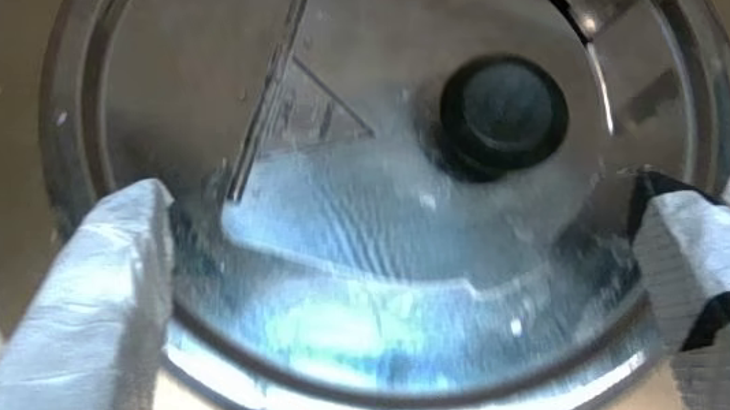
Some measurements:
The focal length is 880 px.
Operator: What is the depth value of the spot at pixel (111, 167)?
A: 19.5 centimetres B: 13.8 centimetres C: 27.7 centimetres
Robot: C: 27.7 centimetres
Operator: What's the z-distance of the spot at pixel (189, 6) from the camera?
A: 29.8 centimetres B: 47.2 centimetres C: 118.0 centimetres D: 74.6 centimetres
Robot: A: 29.8 centimetres
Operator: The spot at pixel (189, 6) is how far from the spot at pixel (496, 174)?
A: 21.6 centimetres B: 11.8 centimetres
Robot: B: 11.8 centimetres
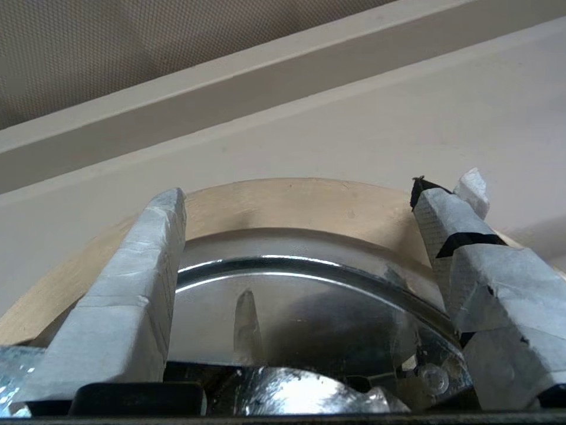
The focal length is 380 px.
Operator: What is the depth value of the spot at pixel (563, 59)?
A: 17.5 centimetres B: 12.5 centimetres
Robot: A: 17.5 centimetres
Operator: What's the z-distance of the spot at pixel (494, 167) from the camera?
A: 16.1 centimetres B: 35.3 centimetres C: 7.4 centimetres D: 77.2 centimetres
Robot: A: 16.1 centimetres
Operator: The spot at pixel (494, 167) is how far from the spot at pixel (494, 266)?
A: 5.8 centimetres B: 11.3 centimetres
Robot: B: 11.3 centimetres
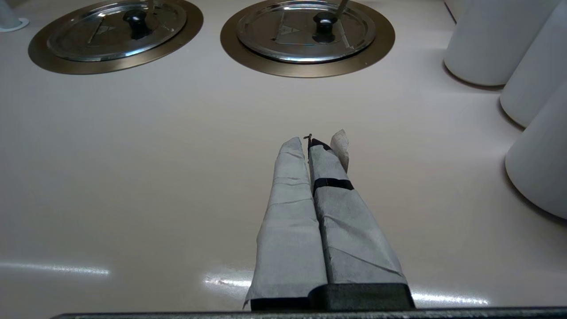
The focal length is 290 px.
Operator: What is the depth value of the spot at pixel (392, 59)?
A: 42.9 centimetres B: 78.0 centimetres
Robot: A: 42.9 centimetres
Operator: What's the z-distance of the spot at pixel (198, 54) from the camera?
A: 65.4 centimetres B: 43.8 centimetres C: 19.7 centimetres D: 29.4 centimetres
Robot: B: 43.8 centimetres
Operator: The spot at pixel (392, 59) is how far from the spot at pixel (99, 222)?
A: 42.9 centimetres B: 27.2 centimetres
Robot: A: 42.9 centimetres
